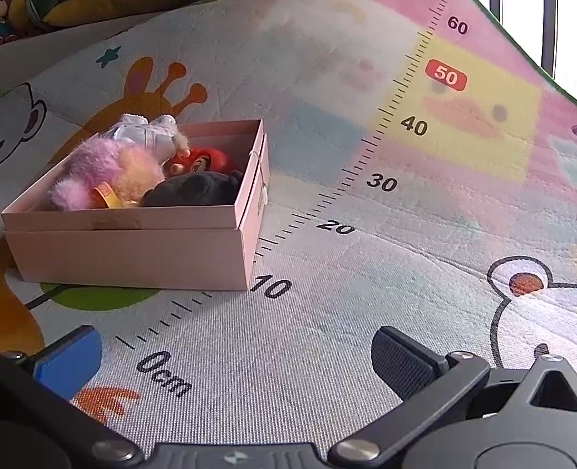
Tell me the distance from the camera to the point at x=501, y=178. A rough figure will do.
41cm
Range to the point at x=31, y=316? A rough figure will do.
27cm
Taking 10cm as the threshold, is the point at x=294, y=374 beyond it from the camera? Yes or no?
yes
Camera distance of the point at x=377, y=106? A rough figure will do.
48cm
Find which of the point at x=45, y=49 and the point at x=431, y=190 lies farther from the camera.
the point at x=45, y=49
